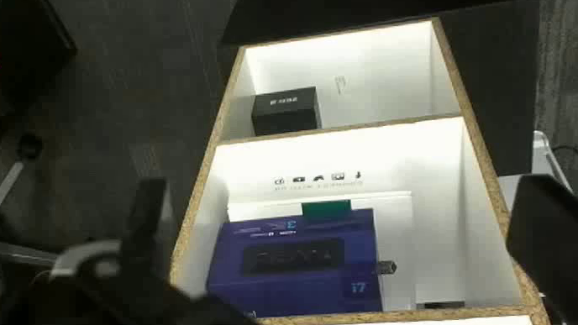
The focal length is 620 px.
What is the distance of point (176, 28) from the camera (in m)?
1.488

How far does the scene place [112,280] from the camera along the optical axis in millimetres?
105

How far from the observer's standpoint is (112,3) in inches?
57.88

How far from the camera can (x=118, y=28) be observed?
150.3 cm

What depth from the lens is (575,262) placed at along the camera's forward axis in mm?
136

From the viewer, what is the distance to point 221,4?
1.449 meters

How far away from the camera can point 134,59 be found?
1537 millimetres
